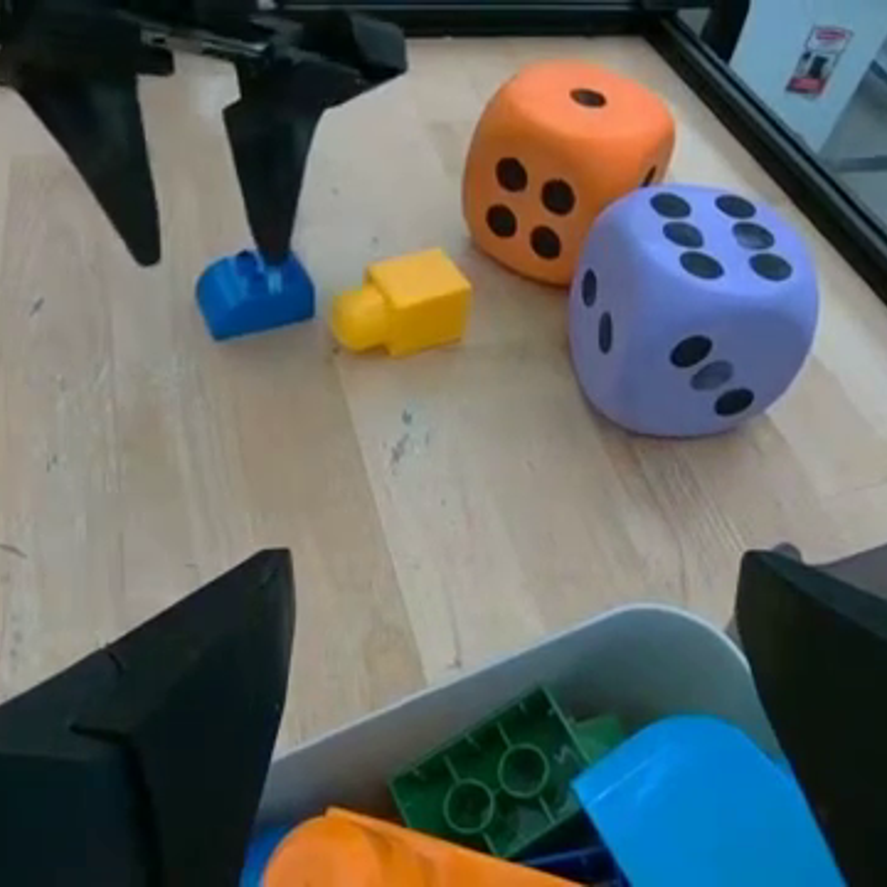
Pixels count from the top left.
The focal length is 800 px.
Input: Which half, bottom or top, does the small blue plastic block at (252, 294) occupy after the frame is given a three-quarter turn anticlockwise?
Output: Top
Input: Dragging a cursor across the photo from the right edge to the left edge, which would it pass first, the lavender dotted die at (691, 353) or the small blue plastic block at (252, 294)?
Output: The lavender dotted die
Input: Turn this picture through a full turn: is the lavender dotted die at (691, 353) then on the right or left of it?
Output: Right
